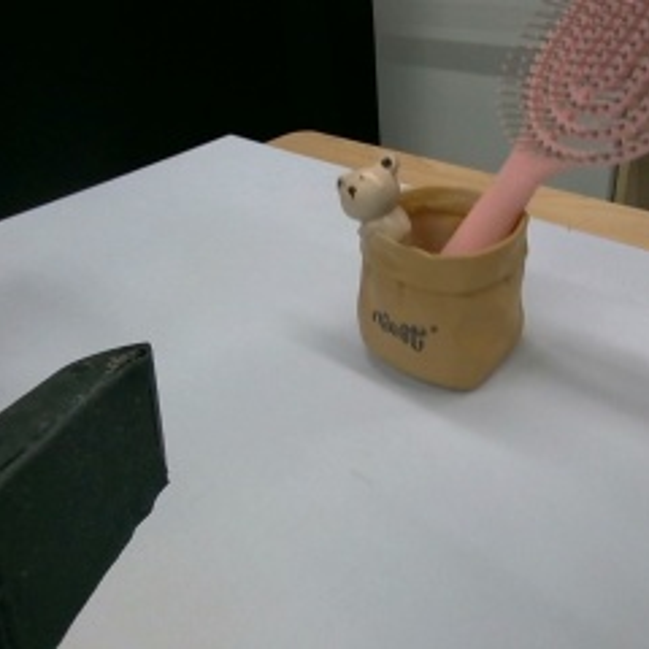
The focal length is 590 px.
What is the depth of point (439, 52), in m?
1.56
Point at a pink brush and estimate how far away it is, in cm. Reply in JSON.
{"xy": [623, 63], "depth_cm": 22.6}
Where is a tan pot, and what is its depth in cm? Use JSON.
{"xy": [439, 304], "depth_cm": 25.5}
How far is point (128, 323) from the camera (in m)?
0.36
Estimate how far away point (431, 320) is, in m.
0.26
